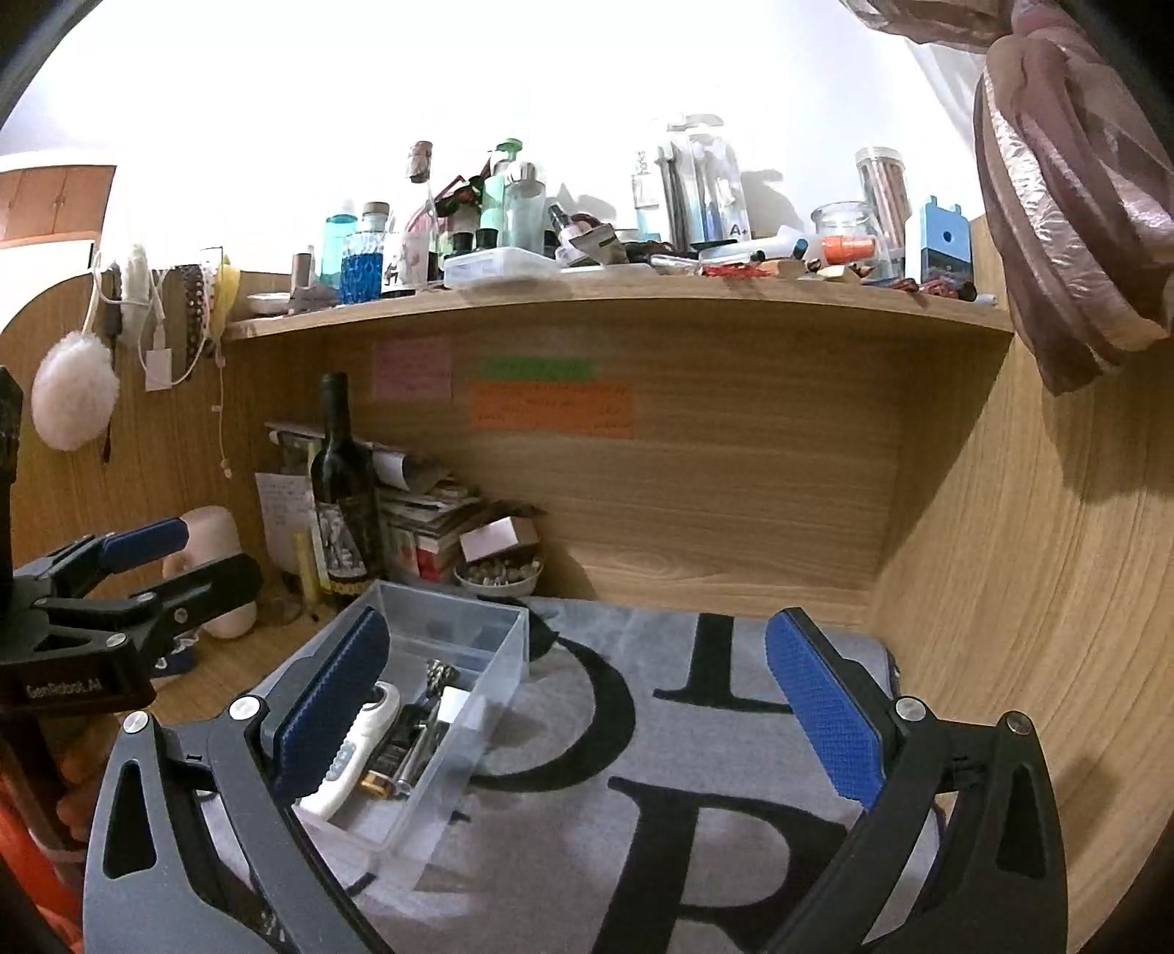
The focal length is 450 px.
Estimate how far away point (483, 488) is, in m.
0.595
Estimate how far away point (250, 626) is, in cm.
43.5
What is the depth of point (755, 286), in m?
0.244
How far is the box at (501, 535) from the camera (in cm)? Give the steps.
Physical size ≈ 9.3 cm
Endpoints: (462, 547), (534, 526)
Size in the image = √((534 − 462)² + (547 − 526)²) = 75 px
Depth = focal length × physical size / size in the image = 450 × 9.3 / 75 = 55.8 cm
